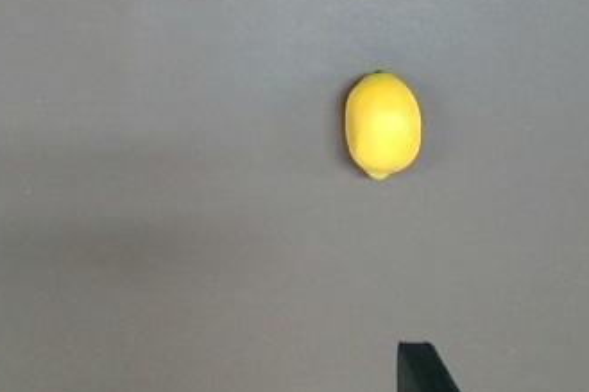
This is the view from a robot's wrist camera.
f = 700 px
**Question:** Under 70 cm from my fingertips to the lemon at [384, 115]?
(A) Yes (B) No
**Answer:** (A)

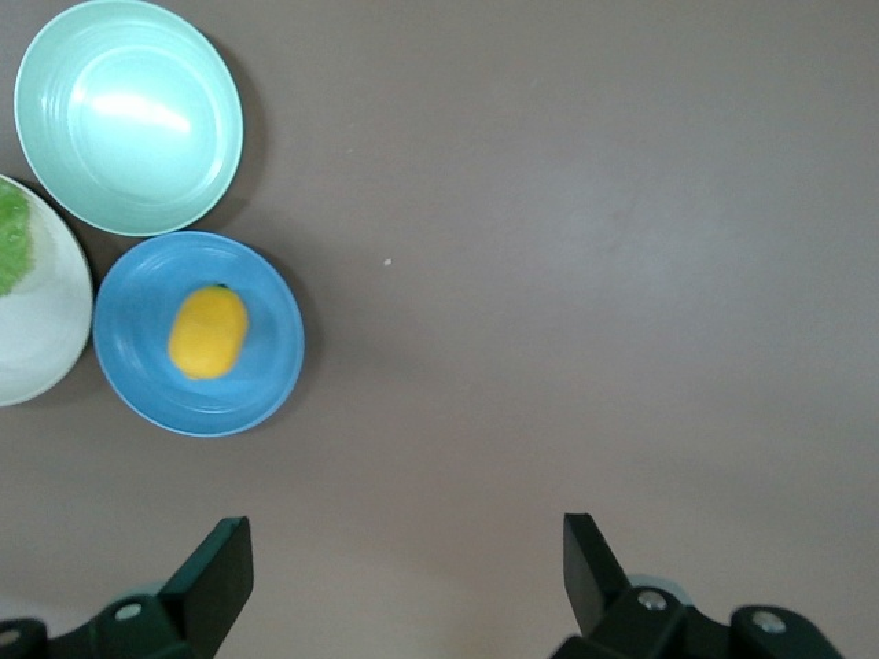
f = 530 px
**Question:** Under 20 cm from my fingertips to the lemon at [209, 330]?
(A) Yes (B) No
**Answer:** (B)

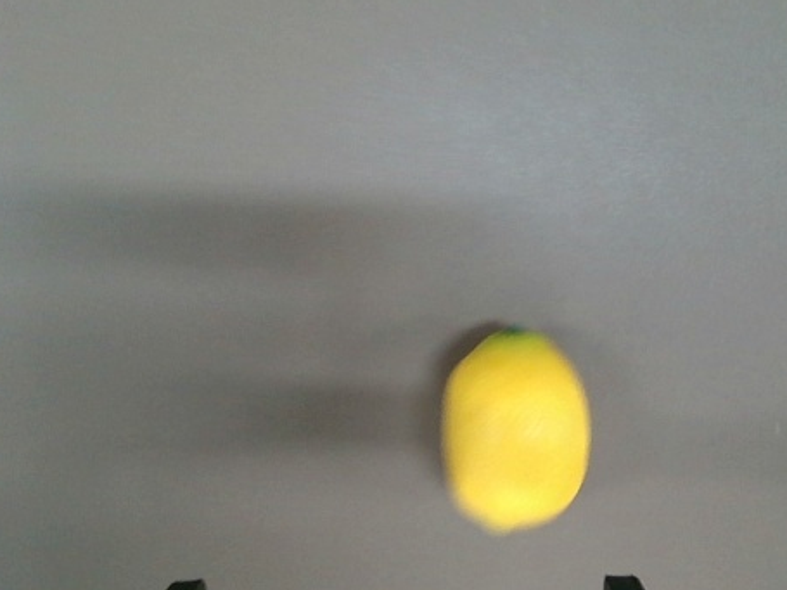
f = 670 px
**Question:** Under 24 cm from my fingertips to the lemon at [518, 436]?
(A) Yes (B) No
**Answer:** (A)

